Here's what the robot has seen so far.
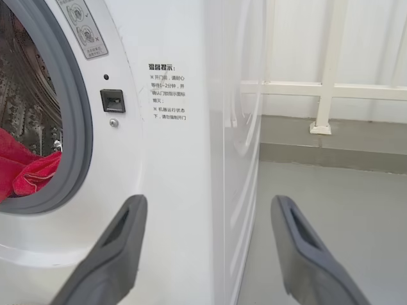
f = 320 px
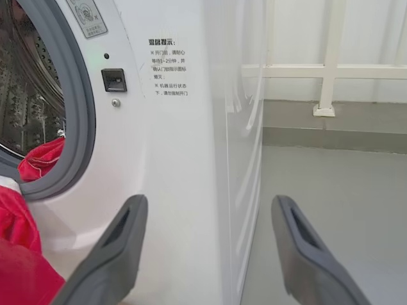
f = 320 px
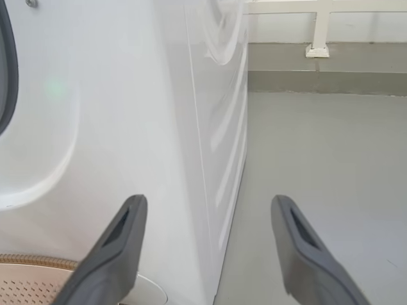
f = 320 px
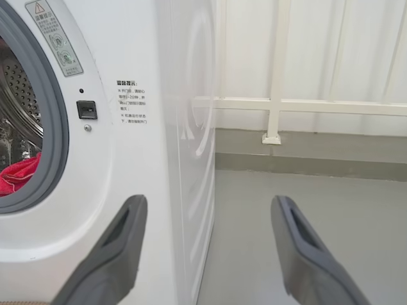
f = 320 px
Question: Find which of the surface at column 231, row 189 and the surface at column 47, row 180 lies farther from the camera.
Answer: The surface at column 231, row 189.

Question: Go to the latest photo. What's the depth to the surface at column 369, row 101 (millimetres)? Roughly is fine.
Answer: 1065mm.

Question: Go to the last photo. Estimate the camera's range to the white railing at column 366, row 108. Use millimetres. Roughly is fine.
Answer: 1050mm.

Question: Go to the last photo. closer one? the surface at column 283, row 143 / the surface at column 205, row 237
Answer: The surface at column 205, row 237.

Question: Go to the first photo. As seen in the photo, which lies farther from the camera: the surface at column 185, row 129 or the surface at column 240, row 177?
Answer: The surface at column 240, row 177.

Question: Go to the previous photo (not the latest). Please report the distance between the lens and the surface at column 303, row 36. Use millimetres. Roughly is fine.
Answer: 950mm.

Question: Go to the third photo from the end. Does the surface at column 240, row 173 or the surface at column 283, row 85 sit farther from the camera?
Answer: The surface at column 283, row 85.

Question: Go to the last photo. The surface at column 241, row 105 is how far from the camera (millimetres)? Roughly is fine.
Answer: 1095mm.

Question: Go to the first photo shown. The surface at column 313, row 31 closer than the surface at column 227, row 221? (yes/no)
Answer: No.

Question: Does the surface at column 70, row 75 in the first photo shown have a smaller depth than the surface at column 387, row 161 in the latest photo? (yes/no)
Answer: Yes.

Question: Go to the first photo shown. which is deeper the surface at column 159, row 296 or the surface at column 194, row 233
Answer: The surface at column 159, row 296.

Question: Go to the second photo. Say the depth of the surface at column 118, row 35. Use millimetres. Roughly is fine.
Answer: 259mm.

